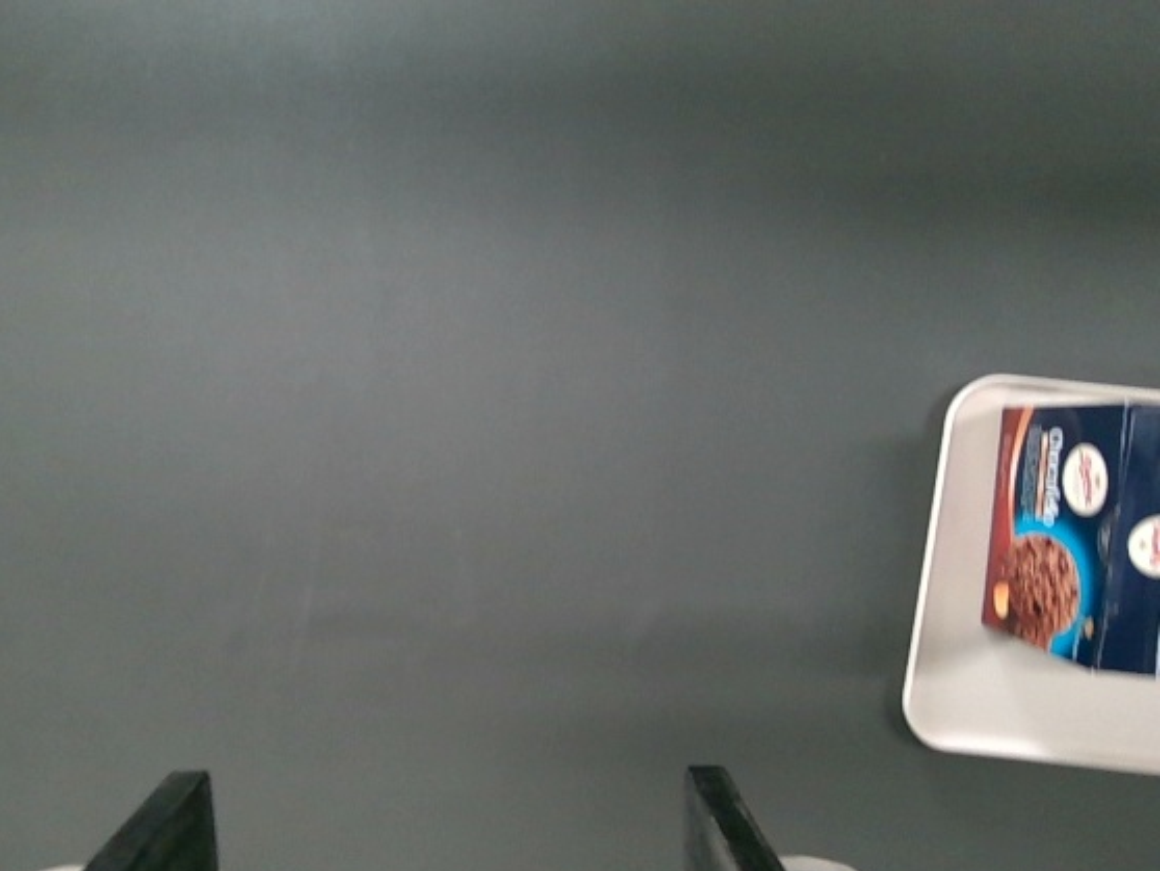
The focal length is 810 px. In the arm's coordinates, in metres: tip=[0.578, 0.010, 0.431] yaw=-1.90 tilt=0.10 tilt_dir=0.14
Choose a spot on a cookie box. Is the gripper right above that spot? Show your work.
Cookie box: pixel (1090, 537)
Spot straight below the gripper: (505, 544)
Offset right in the picture ≈ 0.315 m
Offset up in the picture ≈ 0.013 m
Picture right, in the arm's axes = (cos(yaw), sin(yaw)) = (cos(-1.90), sin(-1.90)) = (-0.323, -0.946)
Picture up, in the arm's axes = (-sin(yaw), cos(yaw)) = (0.946, -0.323)
Move = offset right × picture right + offset up × picture up = 0.315 × (-0.323, -0.946) + 0.013 × (0.946, -0.323) = (-0.089, -0.302) m
Goal = tip + move = (0.578, 0.010) + (-0.089, -0.302) = (0.489, -0.292) m
Length of the move = √((-0.089)² + (-0.302)²) = 0.315 m
Lined up (within 0.02 m)? 0.315 ≥ 0.02, so no
